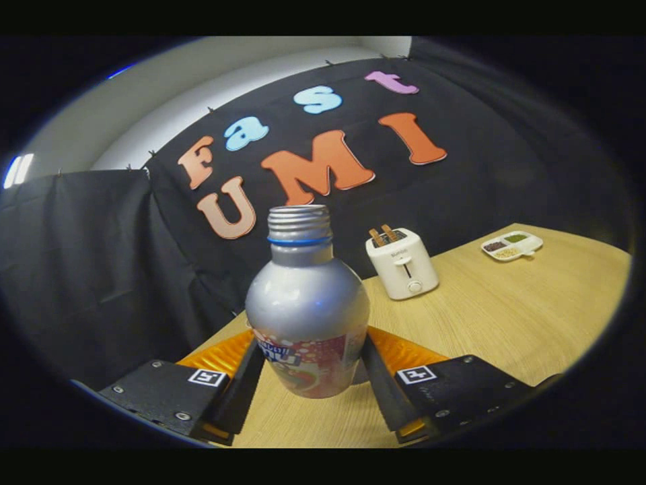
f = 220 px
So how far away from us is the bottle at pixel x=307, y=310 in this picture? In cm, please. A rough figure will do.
9 cm
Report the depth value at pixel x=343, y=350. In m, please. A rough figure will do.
0.10 m
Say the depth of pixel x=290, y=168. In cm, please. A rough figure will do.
80 cm
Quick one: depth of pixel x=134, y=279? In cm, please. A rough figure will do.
83 cm
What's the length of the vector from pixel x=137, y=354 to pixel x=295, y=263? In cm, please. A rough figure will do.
126 cm
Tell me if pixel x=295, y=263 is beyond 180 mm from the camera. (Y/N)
N
